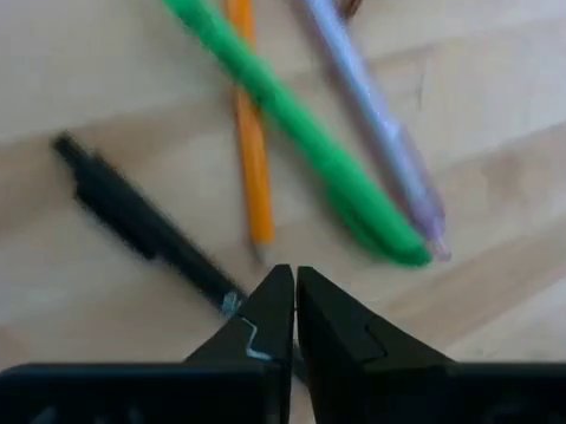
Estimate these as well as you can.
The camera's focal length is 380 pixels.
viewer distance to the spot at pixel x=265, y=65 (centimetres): 13
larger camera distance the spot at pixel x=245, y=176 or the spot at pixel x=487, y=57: spot at pixel x=487, y=57
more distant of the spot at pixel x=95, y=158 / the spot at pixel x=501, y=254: spot at pixel x=501, y=254
